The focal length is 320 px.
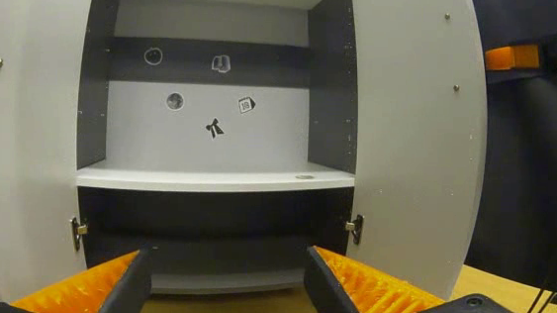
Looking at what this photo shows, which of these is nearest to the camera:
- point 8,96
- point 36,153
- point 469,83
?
point 8,96

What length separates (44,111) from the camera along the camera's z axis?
266mm

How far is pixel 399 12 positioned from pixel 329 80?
264 millimetres

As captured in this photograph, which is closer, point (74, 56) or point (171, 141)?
point (74, 56)

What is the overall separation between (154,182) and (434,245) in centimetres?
38.6

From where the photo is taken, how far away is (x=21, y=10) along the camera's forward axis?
0.18 meters

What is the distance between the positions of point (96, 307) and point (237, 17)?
0.72 meters

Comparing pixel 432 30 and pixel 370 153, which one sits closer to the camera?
pixel 432 30

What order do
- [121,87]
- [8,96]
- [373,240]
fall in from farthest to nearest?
1. [121,87]
2. [373,240]
3. [8,96]

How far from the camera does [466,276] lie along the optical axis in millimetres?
700

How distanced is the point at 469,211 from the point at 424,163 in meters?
0.10

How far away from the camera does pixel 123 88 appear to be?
0.62 metres

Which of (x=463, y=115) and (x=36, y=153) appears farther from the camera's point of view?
(x=463, y=115)

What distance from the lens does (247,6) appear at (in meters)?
0.67

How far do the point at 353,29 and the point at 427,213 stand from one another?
14.85 inches

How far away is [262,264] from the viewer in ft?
1.89

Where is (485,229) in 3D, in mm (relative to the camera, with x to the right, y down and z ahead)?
(897, 386, 1122)

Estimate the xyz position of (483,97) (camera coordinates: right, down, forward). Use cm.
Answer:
(22.2, -6.0, 28.2)

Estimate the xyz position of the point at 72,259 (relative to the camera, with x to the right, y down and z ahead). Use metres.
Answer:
(-0.273, 0.175, 0.351)

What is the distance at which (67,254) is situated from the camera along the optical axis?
1.100ft

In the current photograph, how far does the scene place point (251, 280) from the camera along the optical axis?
0.51m

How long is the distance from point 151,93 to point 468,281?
972 millimetres

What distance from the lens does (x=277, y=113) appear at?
743 mm
